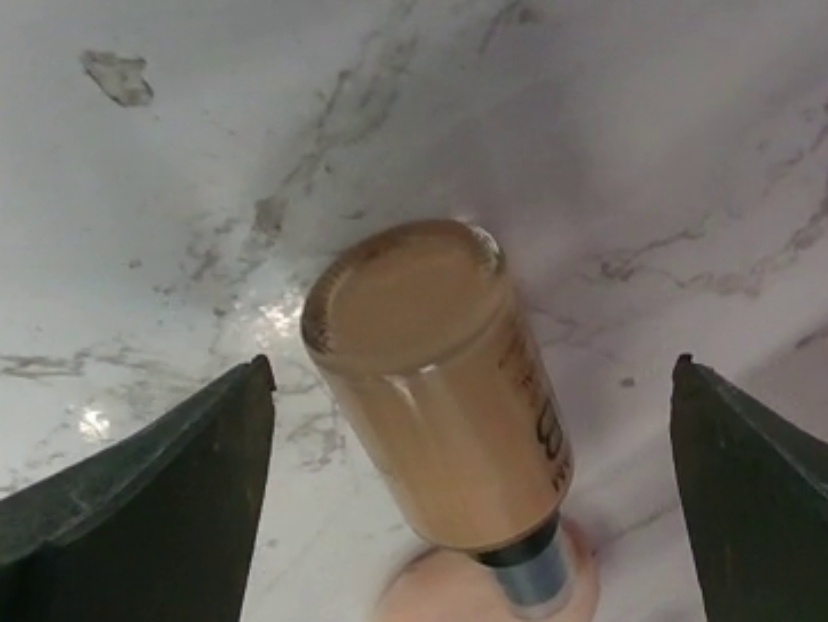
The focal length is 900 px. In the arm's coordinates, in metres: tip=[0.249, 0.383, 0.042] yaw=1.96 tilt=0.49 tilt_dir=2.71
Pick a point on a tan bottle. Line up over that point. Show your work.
Tan bottle: at (417, 335)
Where the gripper would land: (469, 383)
Gap right in the picture ≈ -0.008 m
Gap up in the picture ≈ 0.012 m
Picture right, in the arm's axes = (cos(yaw), sin(yaw)) = (cos(1.96), sin(1.96)) = (-0.379, 0.925)
Picture up, in the arm's axes = (-sin(yaw), cos(yaw)) = (-0.925, -0.379)
Move = gap right * picture right + gap up * picture up = -0.008 * (-0.379, 0.925) + 0.012 * (-0.925, -0.379) = (-0.008, -0.012) m
Goal = tip + move = (0.249, 0.383) + (-0.008, -0.012) = (0.241, 0.371) m
Distance to move = sqrt((-0.008)^2 + (-0.012)^2) = 0.014 m
Lined up already (within 0.02 m)? 0.014 < 0.02, so yes
